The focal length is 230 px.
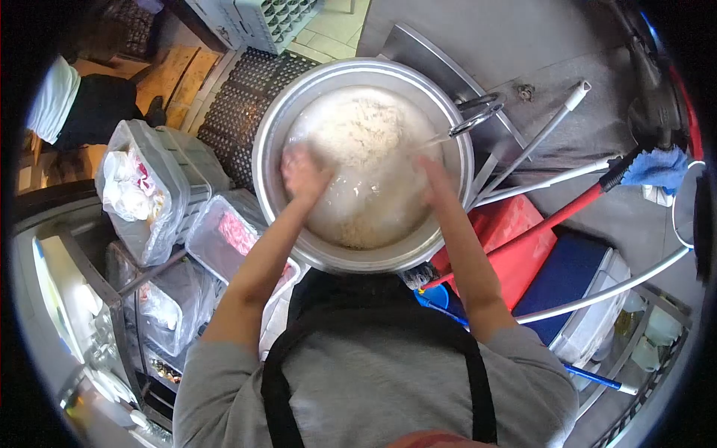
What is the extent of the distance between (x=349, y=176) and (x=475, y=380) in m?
0.45

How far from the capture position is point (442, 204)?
377mm

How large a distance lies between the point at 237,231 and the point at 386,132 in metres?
0.93

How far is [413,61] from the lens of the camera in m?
0.48

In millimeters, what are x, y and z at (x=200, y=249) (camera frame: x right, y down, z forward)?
(-784, 97, 907)

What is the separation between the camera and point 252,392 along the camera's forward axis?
0.442 ft

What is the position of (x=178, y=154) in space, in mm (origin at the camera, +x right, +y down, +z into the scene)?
(-774, -313, 691)

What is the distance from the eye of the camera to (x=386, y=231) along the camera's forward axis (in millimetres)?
555

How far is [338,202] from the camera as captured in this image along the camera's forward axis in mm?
523

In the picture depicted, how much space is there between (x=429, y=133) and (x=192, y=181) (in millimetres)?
825

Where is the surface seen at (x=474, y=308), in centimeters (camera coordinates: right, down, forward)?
(17.4, 12.3, 31.3)

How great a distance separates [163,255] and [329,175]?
0.71m

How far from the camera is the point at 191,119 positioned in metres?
0.96

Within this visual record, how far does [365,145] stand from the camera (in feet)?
1.50

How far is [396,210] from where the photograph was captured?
549 millimetres

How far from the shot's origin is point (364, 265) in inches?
18.19
